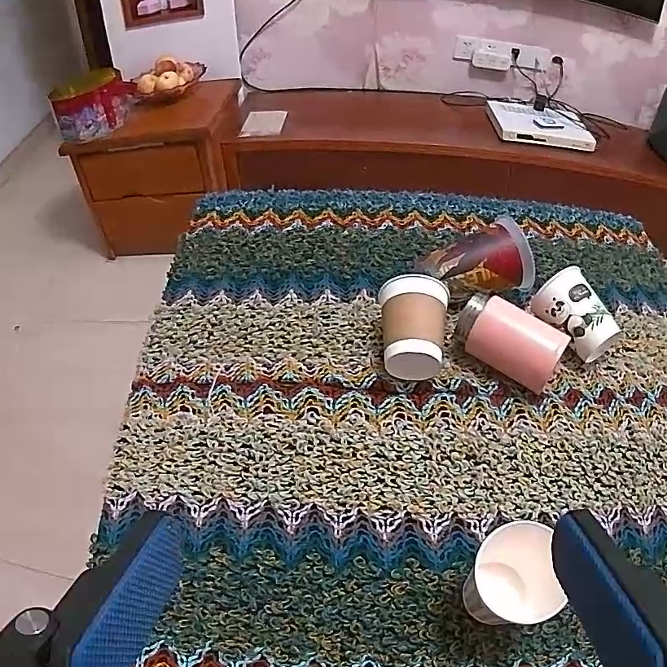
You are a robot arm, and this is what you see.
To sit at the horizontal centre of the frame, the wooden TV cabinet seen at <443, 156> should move left.
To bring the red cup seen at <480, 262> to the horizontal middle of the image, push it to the left.
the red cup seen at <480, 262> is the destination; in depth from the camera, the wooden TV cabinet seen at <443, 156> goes closer
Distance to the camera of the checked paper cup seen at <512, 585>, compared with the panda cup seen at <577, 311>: closer.
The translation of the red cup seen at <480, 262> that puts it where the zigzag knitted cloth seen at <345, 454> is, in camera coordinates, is 5 inches left, 7 inches down and 2 inches back.
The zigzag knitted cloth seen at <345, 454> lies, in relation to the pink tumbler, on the left side of it in the image.
